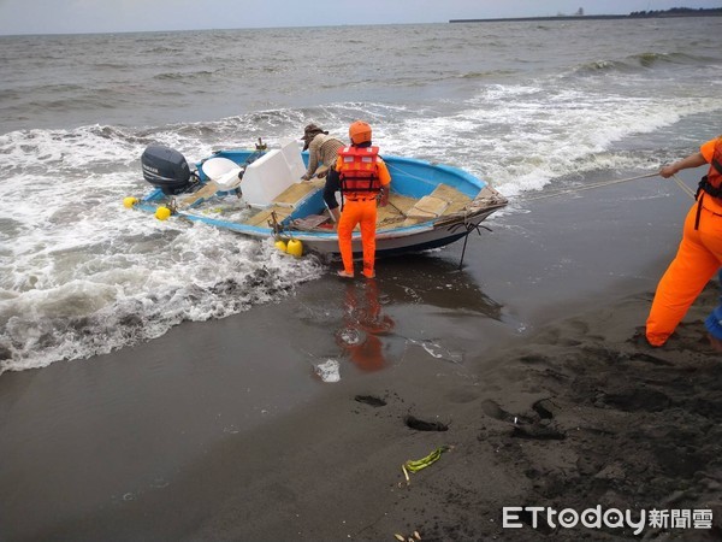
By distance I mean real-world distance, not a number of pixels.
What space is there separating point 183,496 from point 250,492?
0.49 metres

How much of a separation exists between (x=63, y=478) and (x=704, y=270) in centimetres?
533

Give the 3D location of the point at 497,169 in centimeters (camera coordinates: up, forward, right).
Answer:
(220, 1016, 295)

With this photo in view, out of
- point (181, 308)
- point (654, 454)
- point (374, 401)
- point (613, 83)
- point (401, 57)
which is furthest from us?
point (401, 57)

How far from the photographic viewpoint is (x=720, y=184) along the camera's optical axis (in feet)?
11.8

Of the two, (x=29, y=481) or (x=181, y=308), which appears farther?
(x=181, y=308)

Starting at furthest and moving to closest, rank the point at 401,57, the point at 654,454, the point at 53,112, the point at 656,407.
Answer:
the point at 401,57
the point at 53,112
the point at 656,407
the point at 654,454

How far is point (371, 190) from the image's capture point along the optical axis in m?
5.82

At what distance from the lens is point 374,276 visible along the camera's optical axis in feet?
21.0

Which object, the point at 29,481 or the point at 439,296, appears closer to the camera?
the point at 29,481

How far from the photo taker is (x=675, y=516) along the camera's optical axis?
2342 mm

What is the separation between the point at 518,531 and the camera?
100 inches

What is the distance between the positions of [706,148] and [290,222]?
5065 millimetres

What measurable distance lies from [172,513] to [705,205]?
181 inches

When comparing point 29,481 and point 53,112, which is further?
point 53,112

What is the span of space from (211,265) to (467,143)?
823 cm

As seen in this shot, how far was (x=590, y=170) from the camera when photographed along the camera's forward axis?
1012 cm

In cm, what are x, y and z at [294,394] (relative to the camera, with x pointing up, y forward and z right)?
(-112, 425, -60)

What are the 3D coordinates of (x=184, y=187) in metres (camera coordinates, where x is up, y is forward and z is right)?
(1.52, 8.56, -3.21)

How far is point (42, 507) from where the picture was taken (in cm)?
331

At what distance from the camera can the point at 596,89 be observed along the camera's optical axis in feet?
67.3

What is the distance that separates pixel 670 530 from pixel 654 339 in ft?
7.61

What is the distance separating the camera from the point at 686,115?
15258mm
